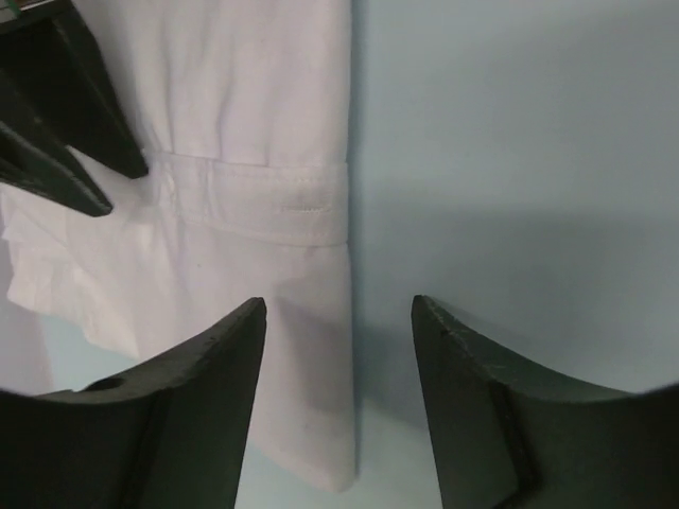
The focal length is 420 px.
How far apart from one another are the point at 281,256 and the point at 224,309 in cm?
5.4

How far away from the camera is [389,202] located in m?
0.149

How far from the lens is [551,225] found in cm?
12.0

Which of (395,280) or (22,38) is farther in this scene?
(22,38)

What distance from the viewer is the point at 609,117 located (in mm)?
107

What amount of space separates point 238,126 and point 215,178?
0.029 metres

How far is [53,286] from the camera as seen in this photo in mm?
369

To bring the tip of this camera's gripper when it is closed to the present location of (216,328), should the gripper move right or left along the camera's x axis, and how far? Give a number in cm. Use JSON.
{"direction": "left", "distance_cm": 3.1}

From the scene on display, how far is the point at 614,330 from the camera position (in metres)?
0.116

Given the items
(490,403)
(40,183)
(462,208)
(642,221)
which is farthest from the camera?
(40,183)

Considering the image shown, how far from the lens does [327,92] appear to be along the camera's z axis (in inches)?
5.72

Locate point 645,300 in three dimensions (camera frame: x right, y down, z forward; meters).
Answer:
(0.081, 0.012, 0.110)

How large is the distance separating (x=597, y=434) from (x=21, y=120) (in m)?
0.214

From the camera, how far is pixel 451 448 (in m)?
0.098

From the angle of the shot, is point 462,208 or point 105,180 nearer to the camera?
point 462,208

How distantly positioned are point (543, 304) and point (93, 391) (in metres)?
0.118

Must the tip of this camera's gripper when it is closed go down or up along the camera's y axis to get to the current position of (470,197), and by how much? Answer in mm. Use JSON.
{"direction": "up", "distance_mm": 37}

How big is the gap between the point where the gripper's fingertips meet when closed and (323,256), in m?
0.024

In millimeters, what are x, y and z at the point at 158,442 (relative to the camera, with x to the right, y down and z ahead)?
(-28, 29, 63)

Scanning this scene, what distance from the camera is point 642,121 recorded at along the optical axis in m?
0.103

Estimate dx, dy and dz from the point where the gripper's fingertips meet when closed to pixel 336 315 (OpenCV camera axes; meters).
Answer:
(-0.001, 0.006, 0.018)

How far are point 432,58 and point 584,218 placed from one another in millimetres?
67

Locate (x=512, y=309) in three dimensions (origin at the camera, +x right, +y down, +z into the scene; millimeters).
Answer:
(54, 16, 132)

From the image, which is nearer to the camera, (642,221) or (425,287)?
(642,221)

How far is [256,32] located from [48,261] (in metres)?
0.321

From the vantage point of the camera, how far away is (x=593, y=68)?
107 millimetres

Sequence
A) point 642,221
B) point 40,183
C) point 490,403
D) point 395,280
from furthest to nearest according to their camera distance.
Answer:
point 40,183, point 395,280, point 642,221, point 490,403
